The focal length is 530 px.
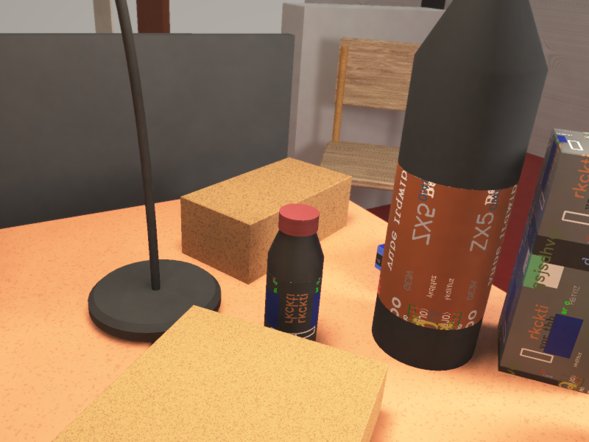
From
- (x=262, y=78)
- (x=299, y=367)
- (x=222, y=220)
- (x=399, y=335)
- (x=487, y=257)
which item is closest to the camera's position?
(x=299, y=367)

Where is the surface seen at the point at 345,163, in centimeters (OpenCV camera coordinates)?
(18.0, -20.3, 188.0)

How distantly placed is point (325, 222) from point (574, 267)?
285mm

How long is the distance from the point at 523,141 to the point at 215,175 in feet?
1.75

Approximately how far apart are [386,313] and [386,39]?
2.10 metres

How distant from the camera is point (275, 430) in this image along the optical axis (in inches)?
12.01

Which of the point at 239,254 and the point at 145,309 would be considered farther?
the point at 239,254

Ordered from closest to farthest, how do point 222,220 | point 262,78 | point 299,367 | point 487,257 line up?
point 299,367 → point 487,257 → point 222,220 → point 262,78

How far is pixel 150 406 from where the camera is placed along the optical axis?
1.034ft

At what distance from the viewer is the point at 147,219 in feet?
1.44

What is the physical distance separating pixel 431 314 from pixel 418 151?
0.12 meters

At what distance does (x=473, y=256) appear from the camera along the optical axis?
382 mm

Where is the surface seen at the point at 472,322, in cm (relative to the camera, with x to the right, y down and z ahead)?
(13.8, 7.8, 41.3)

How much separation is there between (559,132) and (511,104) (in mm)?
85

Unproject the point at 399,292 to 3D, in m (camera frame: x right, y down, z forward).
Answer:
(0.081, 0.055, 0.413)

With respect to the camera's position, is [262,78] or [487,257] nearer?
[487,257]

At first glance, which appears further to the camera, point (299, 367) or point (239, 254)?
point (239, 254)

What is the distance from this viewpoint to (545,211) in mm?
369

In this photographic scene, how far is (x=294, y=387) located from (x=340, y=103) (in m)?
1.80

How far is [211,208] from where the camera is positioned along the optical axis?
0.52 meters

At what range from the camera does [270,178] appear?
603 mm

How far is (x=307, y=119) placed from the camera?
7.414 feet

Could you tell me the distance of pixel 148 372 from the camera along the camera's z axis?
1.119 ft
